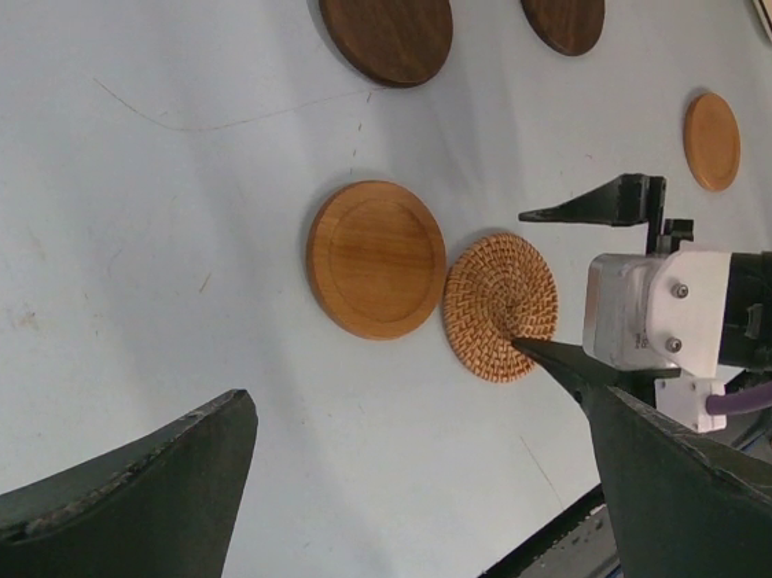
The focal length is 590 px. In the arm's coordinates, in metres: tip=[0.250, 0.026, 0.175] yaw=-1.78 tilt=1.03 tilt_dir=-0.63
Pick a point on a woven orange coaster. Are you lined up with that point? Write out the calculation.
Woven orange coaster: pixel (500, 302)
Where the gripper would land if lowered vertically: (228, 376)
Offset right in the picture ~ 0.177 m
Offset up in the picture ~ 0.044 m
Picture right, in the arm's axes = (cos(yaw), sin(yaw)) = (cos(-1.78), sin(-1.78)) = (-0.208, -0.978)
Picture up, in the arm's axes = (-sin(yaw), cos(yaw)) = (0.978, -0.208)
Move = offset right * picture right + offset up * picture up = 0.177 * (-0.208, -0.978) + 0.044 * (0.978, -0.208) = (0.006, -0.182) m
Target = tip + move = (0.250, 0.026) + (0.006, -0.182) = (0.256, -0.156) m
Distance to move = sqrt(0.006**2 + (-0.182)**2) = 0.182 m
Lined up (within 0.02 m)? 0.182 >= 0.02, so no
